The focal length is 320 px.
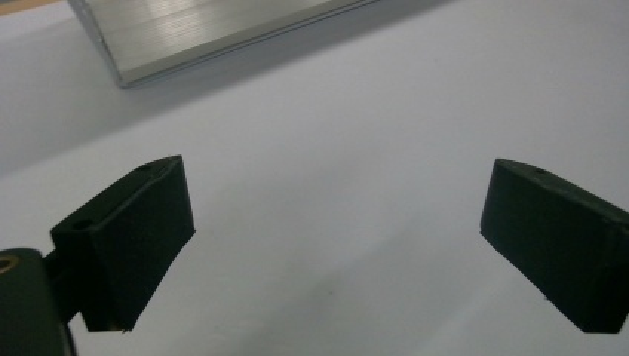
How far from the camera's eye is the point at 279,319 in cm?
14.2

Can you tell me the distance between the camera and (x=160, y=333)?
14.0 cm

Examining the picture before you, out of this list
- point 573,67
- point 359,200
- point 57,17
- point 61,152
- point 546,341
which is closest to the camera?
point 546,341

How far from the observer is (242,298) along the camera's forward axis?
0.485ft

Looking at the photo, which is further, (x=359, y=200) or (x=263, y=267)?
(x=359, y=200)

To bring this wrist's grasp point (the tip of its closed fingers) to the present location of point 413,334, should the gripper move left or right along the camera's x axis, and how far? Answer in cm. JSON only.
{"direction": "right", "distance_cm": 3.2}

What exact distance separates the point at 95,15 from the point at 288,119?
0.225m

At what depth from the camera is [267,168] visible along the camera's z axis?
0.196 metres

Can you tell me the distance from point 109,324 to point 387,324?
0.358ft

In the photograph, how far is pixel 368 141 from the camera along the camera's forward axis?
0.207 metres

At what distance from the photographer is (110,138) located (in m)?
0.215

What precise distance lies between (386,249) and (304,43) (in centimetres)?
20.0

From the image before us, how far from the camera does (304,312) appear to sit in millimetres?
144

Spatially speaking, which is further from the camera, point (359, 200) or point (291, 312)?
point (359, 200)

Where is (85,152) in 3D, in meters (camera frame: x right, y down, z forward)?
(-0.150, -0.017, 0.208)

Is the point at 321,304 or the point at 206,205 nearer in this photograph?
the point at 321,304

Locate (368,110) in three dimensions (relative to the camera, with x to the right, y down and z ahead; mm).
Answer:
(38, -48, 226)

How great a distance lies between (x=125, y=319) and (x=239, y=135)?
0.156m

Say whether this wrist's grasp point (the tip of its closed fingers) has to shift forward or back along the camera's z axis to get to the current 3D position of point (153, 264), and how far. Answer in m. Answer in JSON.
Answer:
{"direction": "back", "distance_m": 0.031}

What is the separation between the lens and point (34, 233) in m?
0.172

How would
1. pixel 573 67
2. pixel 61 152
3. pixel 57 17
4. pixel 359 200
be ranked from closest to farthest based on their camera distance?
pixel 359 200 → pixel 61 152 → pixel 573 67 → pixel 57 17

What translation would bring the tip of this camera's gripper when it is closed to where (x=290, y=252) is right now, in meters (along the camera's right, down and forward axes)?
(-0.022, 0.035, 0.050)

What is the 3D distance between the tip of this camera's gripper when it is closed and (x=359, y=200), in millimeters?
70

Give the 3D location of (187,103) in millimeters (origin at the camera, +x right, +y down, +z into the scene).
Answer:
(-93, -55, 235)

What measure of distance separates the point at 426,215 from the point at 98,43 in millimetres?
274

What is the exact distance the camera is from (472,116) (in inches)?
8.66

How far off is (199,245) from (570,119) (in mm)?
249
